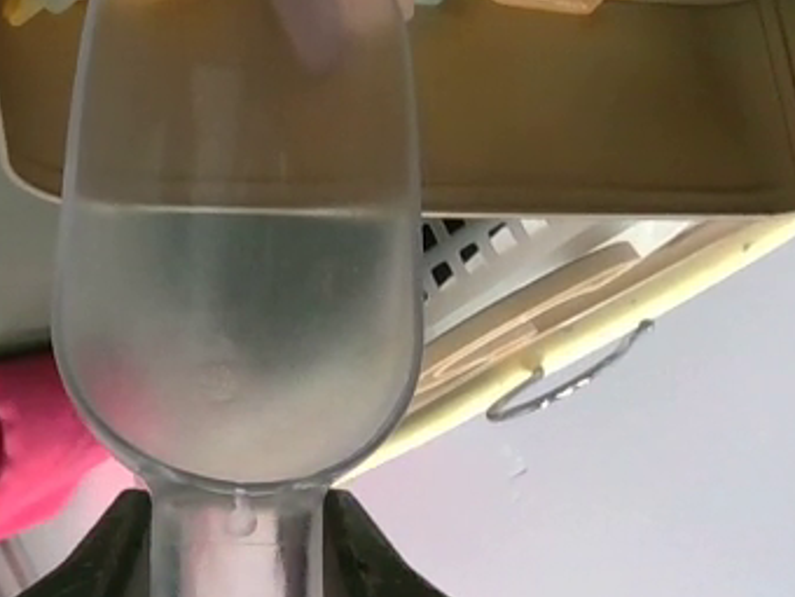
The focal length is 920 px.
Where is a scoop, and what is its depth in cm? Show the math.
Location: (234, 321)
Edge pixels: (80, 409), (403, 409)
Apparent span = 403 - 80 = 323 px
True span ~ 4.4 cm
Depth = focal length * true span / apparent span = 920 * 4.4 / 323 = 12.5 cm
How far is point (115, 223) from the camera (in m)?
0.128
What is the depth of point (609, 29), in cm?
20.9
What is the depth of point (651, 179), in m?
0.207
